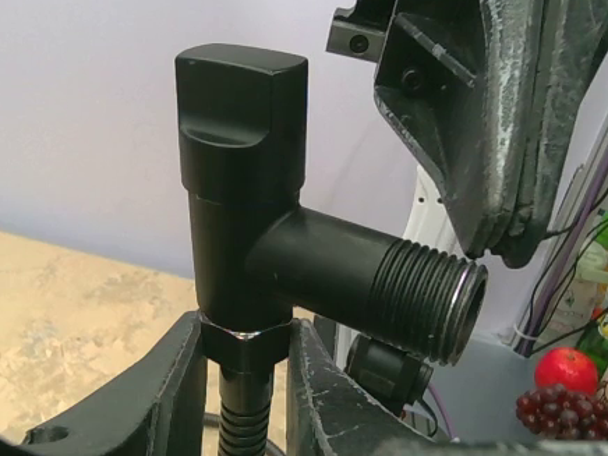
Query: Which is nearest the camera out of the spot at pixel (386, 80) and the spot at pixel (406, 161)?
Result: The spot at pixel (386, 80).
Query: how far away is the spot at pixel (208, 289) from the camera in this shot
No need to be exact.
Result: 12 cm.
Query: How far into the scene is the spot at pixel (367, 414), counting from the camera? No need to be exact.
Result: 8 cm.
Query: Checking: how far is the spot at pixel (296, 16) from my camera right now? No need to be exact.
Result: 76 cm.
